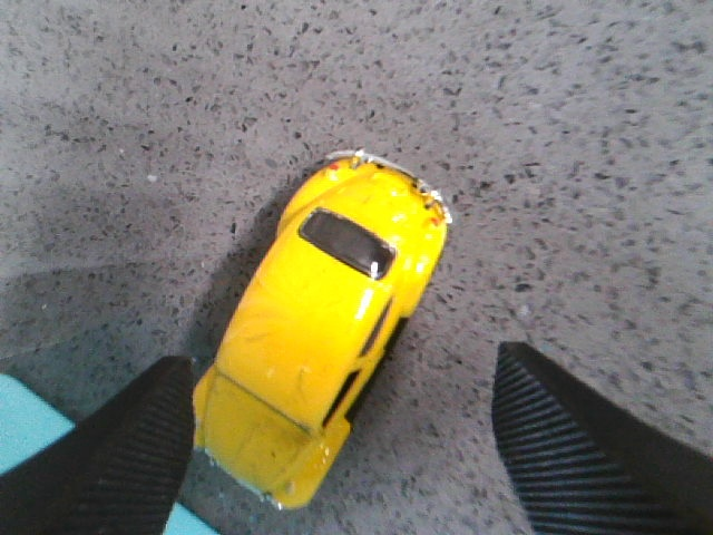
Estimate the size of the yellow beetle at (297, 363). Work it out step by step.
Actual size ≈ 10.6 cm
Endpoints: (238, 481), (396, 166)
Apparent size = sqrt((396 - 238)^2 + (481 - 166)^2) = 352 px
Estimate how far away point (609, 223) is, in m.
0.16
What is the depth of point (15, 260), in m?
0.21
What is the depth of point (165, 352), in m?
0.20
